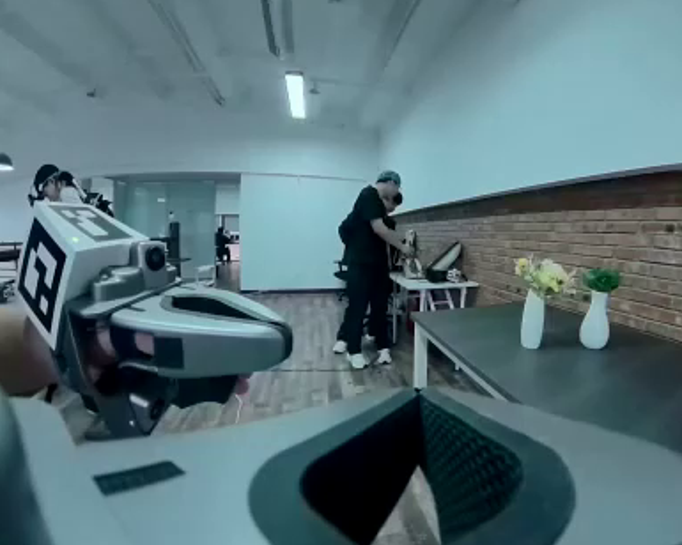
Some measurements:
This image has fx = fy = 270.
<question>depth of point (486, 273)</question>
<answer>About 183.6 centimetres.</answer>
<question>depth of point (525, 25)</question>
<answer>About 99.3 centimetres.</answer>
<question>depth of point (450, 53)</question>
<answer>About 192.8 centimetres.</answer>
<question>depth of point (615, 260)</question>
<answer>About 77.6 centimetres.</answer>
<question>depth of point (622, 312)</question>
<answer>About 74.1 centimetres.</answer>
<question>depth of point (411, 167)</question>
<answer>About 302.4 centimetres.</answer>
